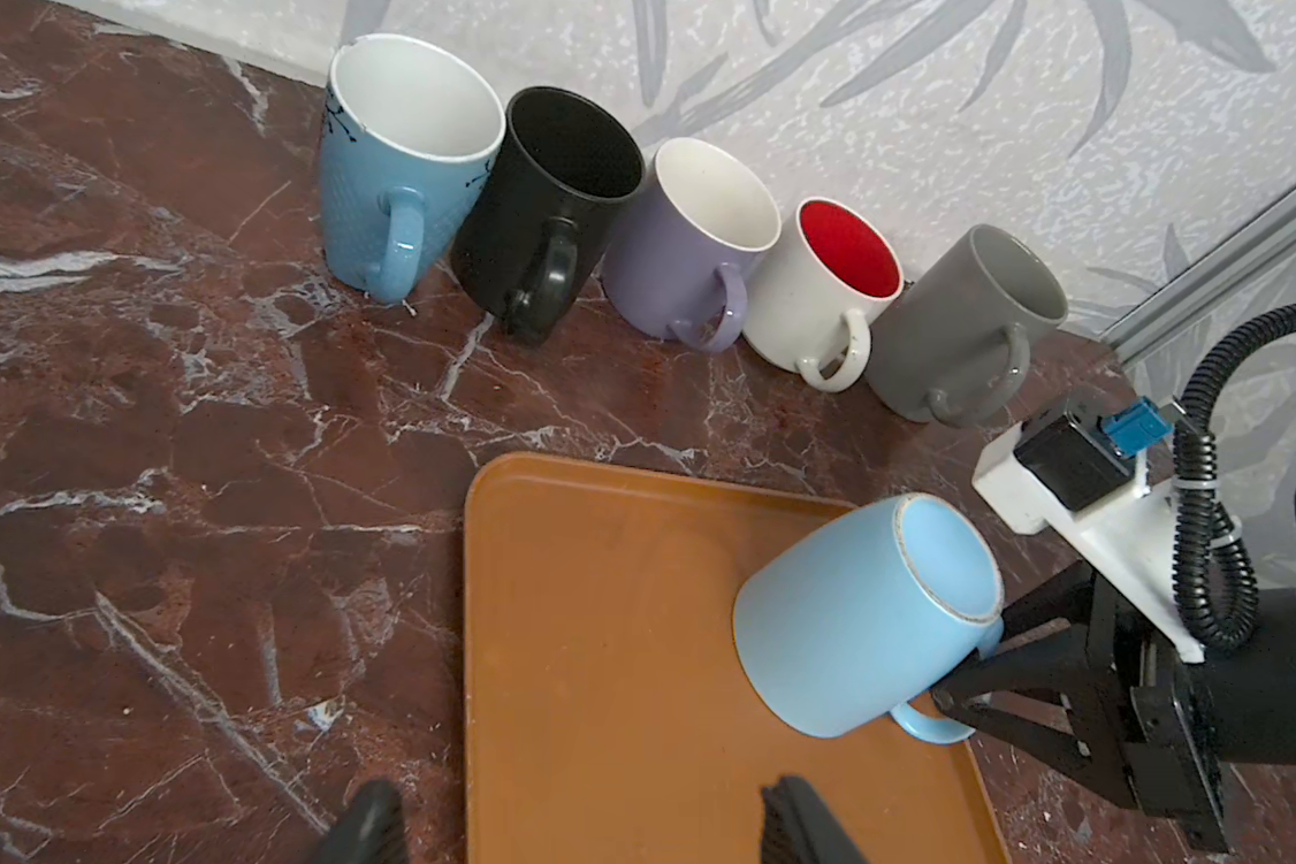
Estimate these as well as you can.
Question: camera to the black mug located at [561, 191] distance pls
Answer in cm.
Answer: ~38.1 cm

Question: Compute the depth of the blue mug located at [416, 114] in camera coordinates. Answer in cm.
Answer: ~40.1 cm

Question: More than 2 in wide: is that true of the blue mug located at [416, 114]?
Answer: yes

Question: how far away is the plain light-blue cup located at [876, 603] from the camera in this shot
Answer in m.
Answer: ~0.332 m

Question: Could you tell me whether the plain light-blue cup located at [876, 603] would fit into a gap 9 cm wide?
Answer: no

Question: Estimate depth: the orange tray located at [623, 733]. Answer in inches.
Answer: ~13.2 in

